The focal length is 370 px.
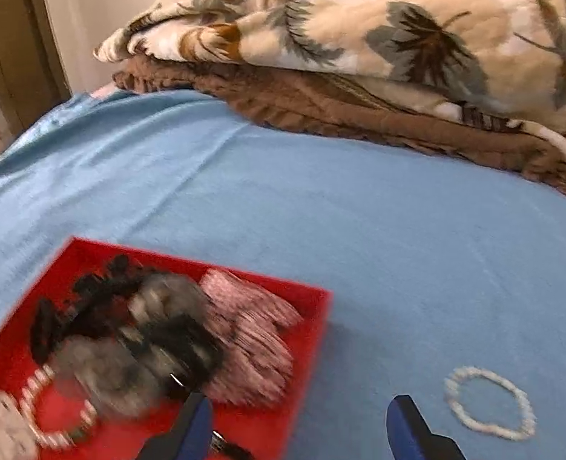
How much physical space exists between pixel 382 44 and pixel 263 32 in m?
0.16

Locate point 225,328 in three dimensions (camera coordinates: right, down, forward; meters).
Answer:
(-0.035, 0.059, 0.219)

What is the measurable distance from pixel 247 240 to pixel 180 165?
0.567 feet

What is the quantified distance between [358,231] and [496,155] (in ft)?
0.80

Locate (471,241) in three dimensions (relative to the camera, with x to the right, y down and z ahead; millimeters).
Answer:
(175, 5, 316)

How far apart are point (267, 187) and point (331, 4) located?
0.876ft

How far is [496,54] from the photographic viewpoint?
1.102 feet

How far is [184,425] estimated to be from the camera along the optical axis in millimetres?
87

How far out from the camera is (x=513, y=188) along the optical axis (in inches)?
15.32

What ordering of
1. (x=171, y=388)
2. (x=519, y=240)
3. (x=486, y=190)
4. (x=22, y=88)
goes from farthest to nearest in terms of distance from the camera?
1. (x=22, y=88)
2. (x=486, y=190)
3. (x=519, y=240)
4. (x=171, y=388)

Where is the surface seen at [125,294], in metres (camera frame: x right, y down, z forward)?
(-0.113, 0.042, 0.245)

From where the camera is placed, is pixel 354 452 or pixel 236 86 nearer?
pixel 354 452

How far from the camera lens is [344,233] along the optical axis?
0.33m

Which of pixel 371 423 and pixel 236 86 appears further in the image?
pixel 236 86

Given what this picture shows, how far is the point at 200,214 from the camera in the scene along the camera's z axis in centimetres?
36.5

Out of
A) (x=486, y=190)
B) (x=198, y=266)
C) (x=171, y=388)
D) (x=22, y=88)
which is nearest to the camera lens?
(x=171, y=388)

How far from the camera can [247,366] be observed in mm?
197

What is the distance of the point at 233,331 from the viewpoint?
217 millimetres

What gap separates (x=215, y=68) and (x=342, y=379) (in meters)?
0.52

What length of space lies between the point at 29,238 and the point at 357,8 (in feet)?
1.53

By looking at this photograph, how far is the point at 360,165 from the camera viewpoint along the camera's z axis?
0.42 m

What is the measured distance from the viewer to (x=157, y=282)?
21.0 cm

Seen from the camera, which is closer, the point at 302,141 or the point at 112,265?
the point at 112,265
